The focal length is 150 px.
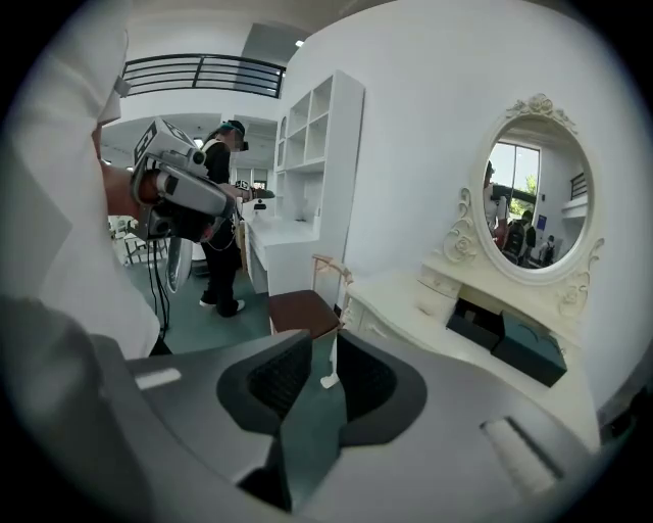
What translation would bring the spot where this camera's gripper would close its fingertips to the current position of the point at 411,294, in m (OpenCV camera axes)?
(0.329, 0.084, 0.424)

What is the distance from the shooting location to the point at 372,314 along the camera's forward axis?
0.459 meters

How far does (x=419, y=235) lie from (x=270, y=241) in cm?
86.1

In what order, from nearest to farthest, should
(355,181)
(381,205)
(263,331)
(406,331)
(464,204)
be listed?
1. (406,331)
2. (464,204)
3. (381,205)
4. (355,181)
5. (263,331)

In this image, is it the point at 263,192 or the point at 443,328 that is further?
the point at 263,192

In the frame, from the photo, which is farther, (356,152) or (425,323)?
(356,152)

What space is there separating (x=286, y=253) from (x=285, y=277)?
0.550 ft

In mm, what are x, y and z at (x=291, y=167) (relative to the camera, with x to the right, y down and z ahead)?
(-329, -859, 1308)

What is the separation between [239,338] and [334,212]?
126.3 cm

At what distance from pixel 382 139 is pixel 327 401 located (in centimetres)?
167.0

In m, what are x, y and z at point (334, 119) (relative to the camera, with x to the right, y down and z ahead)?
(0.050, -0.875, 0.773)

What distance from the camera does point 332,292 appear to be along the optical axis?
54.84 inches

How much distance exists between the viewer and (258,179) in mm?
5399

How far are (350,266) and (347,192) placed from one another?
0.563 m

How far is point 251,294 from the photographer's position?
1628mm

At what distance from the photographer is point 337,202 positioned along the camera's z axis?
103.1 cm

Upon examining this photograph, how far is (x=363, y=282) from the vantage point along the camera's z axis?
0.579 m

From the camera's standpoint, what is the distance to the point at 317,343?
45.61 inches

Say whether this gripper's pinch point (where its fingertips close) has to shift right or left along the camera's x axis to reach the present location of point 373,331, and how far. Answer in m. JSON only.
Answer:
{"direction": "right", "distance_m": 0.160}

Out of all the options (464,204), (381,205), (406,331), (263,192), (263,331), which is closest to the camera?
(406,331)

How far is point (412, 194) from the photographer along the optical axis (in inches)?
28.97

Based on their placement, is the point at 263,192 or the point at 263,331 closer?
the point at 263,331

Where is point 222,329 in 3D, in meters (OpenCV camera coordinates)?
(-0.917, 0.631, 1.149)

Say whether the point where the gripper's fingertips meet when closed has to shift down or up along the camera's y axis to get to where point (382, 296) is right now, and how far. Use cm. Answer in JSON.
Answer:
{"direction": "down", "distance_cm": 7.9}

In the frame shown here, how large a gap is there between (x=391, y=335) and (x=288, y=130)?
177.2cm

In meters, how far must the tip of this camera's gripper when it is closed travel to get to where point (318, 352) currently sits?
1.187

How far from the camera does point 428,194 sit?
0.669m
